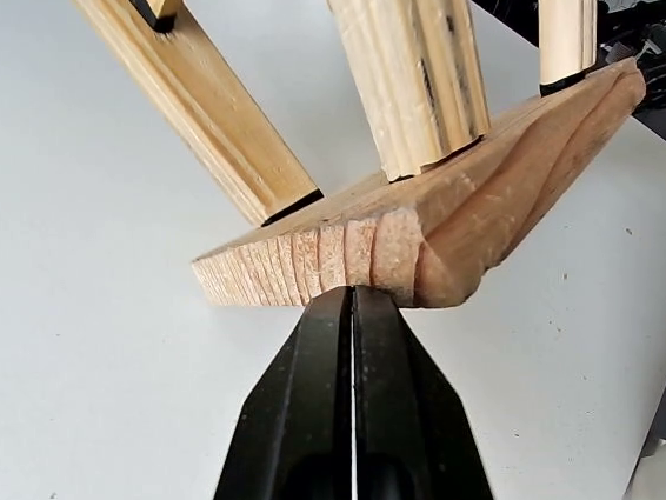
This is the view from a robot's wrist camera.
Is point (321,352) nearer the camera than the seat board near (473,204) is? Yes
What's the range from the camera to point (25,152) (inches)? 7.9 in
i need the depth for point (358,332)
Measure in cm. 7.3 cm
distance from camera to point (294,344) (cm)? 7.3 cm
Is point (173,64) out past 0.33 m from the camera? No
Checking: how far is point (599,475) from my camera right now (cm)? 17.6 cm
